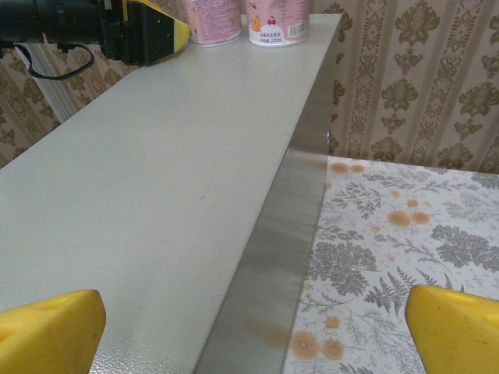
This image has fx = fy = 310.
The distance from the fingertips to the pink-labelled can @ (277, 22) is 0.325 meters.
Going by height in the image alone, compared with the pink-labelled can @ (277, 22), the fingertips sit lower.
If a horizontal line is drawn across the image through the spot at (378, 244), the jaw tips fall below it.
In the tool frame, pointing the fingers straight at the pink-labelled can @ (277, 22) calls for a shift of 0.030 meters right and 0.094 meters up.
